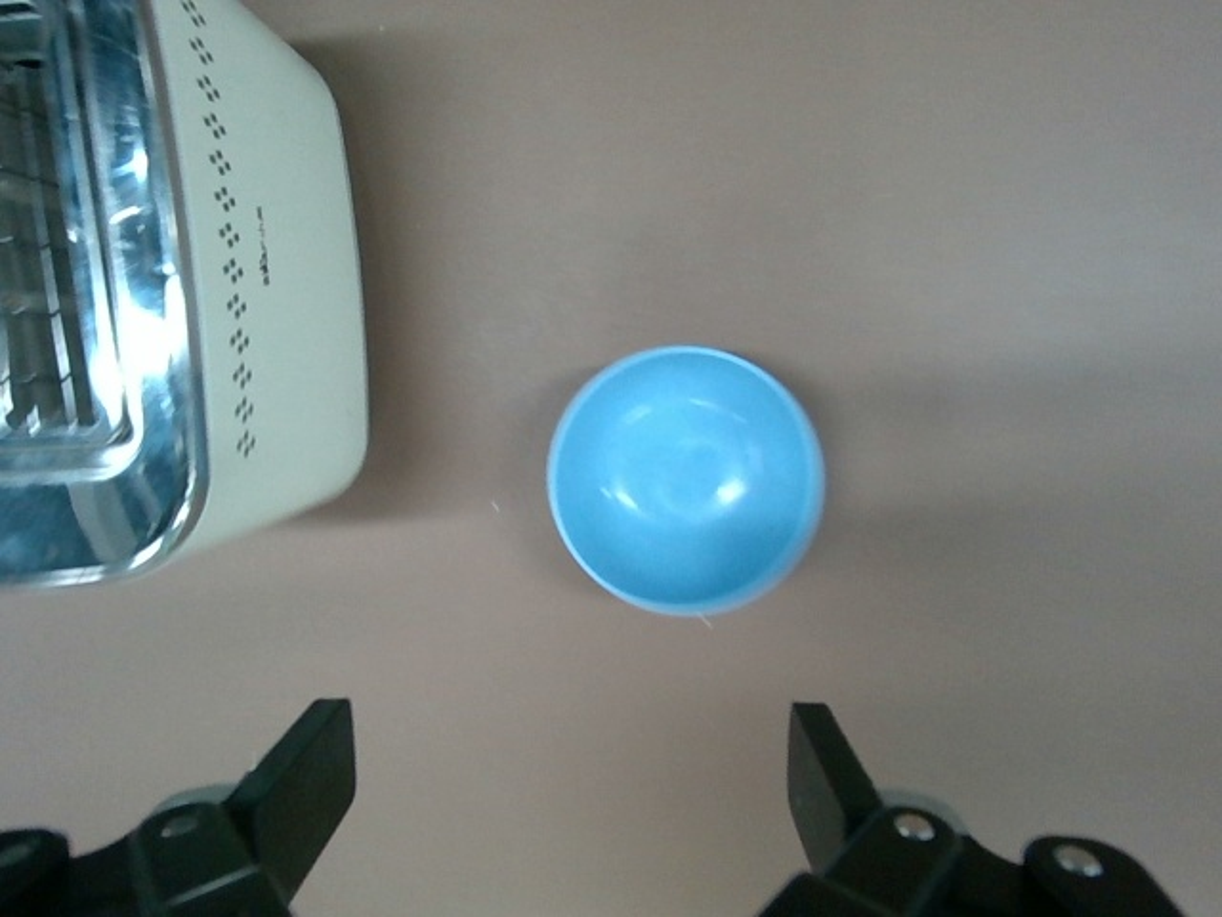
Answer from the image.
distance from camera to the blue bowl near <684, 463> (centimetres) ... 40.4
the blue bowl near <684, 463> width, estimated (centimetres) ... 14.0
